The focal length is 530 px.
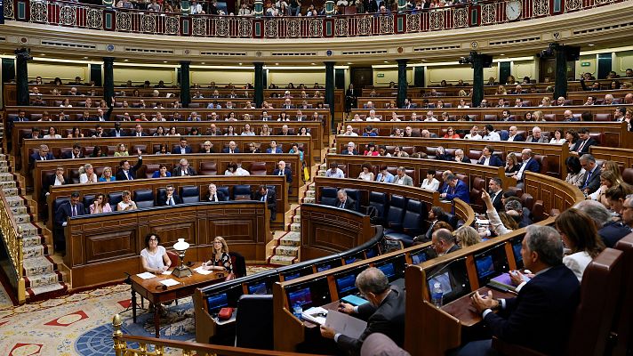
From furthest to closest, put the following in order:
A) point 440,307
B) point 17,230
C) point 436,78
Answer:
point 436,78
point 17,230
point 440,307

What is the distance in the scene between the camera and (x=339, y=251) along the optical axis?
807 cm

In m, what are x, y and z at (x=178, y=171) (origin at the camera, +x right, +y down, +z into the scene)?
(-2.54, -0.12, 9.80)

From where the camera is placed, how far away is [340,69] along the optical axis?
66.9ft

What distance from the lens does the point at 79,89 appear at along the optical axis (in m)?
16.6

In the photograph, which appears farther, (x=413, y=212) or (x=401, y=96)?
(x=401, y=96)

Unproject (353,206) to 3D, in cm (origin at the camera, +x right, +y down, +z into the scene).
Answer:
(59, 46, 846)

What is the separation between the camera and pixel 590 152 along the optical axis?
727 cm

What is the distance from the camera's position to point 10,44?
13.7 m

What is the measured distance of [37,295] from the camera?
7031 millimetres

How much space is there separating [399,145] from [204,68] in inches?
477

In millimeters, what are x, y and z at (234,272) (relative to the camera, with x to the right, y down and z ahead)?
(-980, 1128, 6355)

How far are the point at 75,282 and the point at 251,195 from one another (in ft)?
10.7

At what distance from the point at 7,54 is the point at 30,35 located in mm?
2248

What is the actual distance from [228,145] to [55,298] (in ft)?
17.1

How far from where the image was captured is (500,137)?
976 centimetres

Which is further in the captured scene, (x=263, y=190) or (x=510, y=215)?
(x=263, y=190)

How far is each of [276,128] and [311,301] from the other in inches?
387

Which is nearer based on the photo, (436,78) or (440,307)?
(440,307)

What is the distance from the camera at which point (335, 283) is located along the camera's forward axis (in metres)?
3.88

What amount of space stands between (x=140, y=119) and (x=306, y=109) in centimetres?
450

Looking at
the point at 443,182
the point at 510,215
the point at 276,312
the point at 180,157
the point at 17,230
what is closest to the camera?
the point at 276,312

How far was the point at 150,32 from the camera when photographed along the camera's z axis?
623 inches
